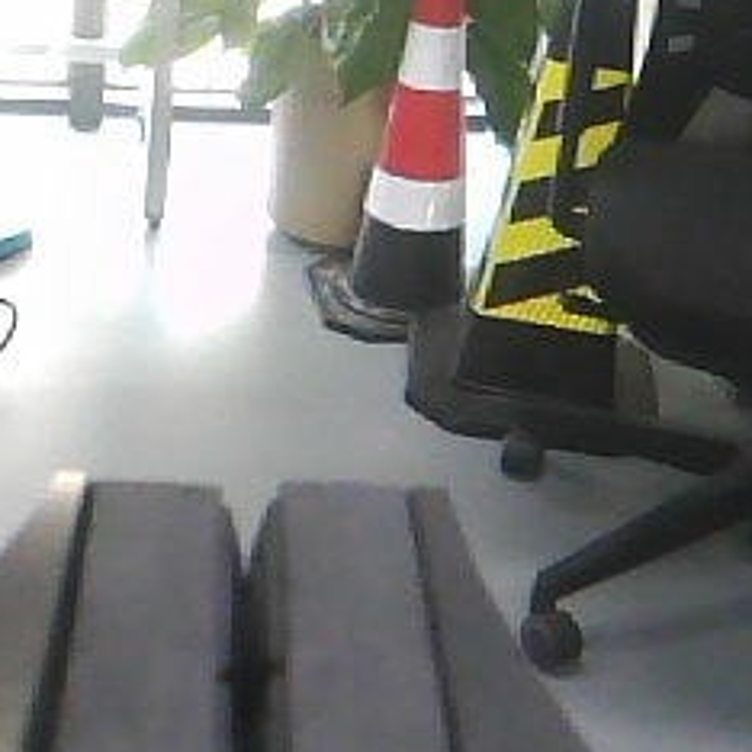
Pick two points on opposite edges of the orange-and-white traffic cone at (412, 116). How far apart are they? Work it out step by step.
True size ≈ 43.3 cm
Edge pixels: (405, 310), (417, 2)
Apparent size = sqrt((417 - 405)^2 + (310 - 2)^2) = 308 px
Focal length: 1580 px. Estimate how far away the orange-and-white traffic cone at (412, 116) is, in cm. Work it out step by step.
Depth = focal length * true size / apparent size = 1580 * 43.3 / 308 = 222.1 cm
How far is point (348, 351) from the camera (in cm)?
217.4
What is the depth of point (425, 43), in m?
2.152
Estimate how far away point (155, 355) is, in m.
2.131
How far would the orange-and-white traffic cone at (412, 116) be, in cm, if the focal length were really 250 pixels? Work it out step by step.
Depth = focal length * true size / apparent size = 250 * 43.3 / 308 = 35.1 cm
